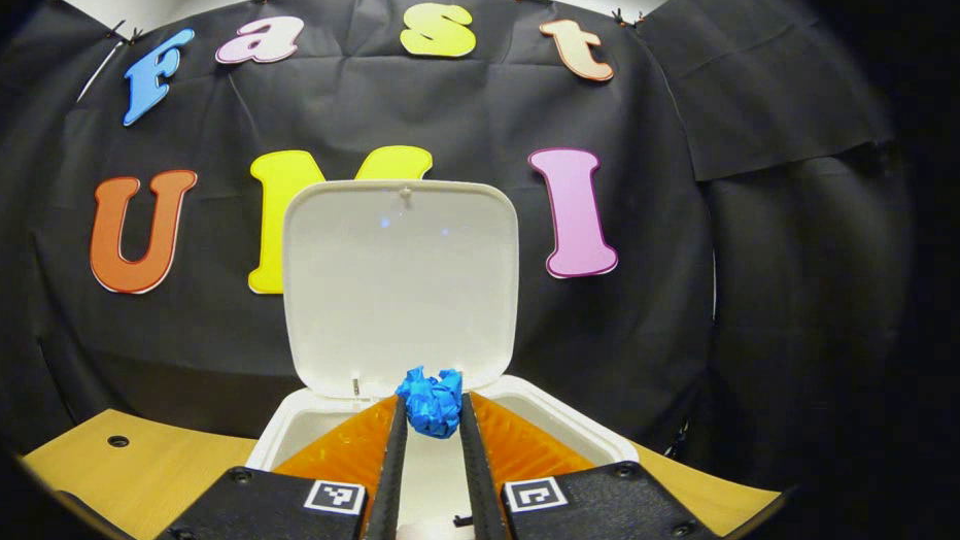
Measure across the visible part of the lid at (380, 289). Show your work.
Actual size ≈ 18.6 cm
Opposite edges: (284, 289), (516, 289)
Apparent size = 516 - 284 = 232 px
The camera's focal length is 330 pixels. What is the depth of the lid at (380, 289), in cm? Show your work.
Distance = focal length * actual size / apparent size = 330 * 18.6 / 232 = 26.5 cm
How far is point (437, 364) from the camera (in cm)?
25.7
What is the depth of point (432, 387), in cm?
14.8
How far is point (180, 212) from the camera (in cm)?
46.6
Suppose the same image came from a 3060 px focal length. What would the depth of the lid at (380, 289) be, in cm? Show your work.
Distance = focal length * actual size / apparent size = 3060 * 18.6 / 232 = 245.3 cm
